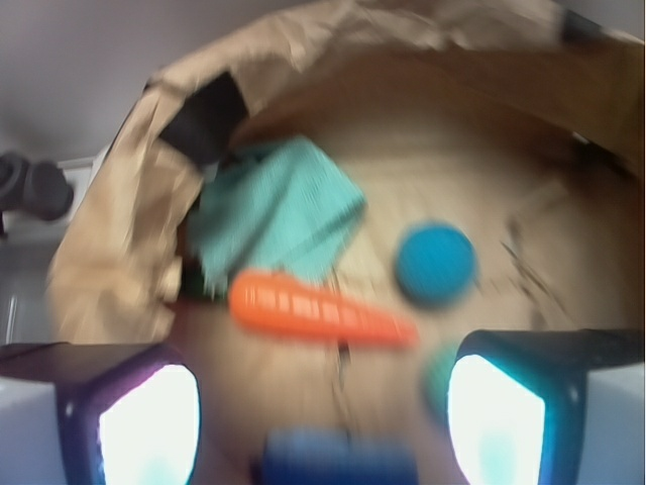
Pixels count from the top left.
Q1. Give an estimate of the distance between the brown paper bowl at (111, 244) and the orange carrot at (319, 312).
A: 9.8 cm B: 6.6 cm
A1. A

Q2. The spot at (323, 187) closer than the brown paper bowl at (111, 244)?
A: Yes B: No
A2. B

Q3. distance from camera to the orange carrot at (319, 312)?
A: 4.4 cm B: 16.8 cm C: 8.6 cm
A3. B

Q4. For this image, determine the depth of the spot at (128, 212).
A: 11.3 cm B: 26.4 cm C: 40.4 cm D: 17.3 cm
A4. A

